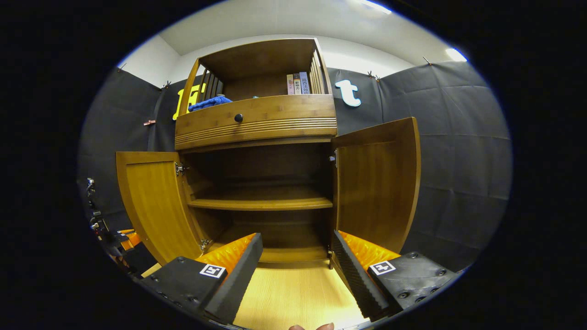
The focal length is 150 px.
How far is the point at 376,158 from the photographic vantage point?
225mm

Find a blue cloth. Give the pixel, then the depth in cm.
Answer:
(208, 103), 42.9 cm

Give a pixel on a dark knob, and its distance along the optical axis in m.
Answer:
[239,118], 0.387 m

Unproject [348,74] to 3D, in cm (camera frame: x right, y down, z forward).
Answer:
(47.9, -95.3, 98.4)

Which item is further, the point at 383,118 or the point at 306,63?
the point at 383,118

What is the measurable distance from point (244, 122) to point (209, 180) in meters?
0.43

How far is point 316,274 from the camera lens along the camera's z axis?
1.500ft

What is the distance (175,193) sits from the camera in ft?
1.31

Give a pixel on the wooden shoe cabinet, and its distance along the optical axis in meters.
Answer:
[257, 124], 0.406 meters

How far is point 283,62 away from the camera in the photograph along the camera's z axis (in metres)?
0.60

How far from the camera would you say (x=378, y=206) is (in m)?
0.23

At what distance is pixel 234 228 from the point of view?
2.418ft

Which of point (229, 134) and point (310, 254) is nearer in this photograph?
point (229, 134)

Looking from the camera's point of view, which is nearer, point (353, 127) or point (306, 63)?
point (306, 63)

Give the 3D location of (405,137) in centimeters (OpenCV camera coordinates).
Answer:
(14.7, -4.6, 15.0)

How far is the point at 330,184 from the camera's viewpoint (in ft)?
1.55

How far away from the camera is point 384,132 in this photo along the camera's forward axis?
190mm

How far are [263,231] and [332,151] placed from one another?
61.0 centimetres

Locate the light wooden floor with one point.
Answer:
(294, 294)

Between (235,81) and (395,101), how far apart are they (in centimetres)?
120.7

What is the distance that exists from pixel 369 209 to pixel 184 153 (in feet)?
2.10
